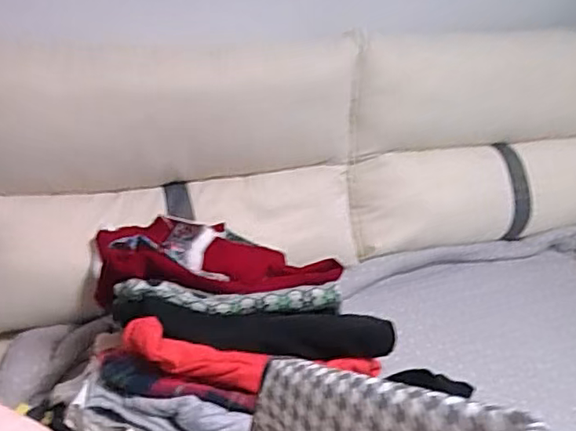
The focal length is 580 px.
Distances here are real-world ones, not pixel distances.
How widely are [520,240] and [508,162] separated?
0.222m

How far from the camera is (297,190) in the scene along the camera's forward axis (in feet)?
4.648

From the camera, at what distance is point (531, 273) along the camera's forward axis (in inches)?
65.68

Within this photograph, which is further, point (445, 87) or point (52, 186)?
point (445, 87)

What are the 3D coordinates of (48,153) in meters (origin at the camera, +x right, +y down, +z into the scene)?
(-0.494, -0.128, 1.163)

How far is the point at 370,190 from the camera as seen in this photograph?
1.534 m

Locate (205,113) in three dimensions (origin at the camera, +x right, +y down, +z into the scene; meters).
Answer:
(-0.194, -0.238, 1.348)

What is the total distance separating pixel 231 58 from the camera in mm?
1225

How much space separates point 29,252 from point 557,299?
1.318 m

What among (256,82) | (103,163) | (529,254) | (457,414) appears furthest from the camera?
(529,254)

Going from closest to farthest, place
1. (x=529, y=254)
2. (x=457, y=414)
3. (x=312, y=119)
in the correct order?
(x=457, y=414), (x=312, y=119), (x=529, y=254)

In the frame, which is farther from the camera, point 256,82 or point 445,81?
point 445,81

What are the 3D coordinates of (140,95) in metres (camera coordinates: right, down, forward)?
(-0.285, -0.230, 1.103)

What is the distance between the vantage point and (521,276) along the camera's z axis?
64.95 inches

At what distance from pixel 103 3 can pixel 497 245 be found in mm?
1207

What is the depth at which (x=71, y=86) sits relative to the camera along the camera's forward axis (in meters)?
1.101

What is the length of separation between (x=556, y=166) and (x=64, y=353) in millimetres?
1420

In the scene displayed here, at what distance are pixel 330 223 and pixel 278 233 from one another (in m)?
0.134

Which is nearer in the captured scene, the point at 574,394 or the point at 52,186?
the point at 52,186

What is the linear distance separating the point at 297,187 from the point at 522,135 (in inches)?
27.43

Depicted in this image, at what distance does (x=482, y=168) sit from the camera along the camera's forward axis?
1.609 m

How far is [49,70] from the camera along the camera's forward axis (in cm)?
108.9

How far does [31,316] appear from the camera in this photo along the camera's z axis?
3.823ft
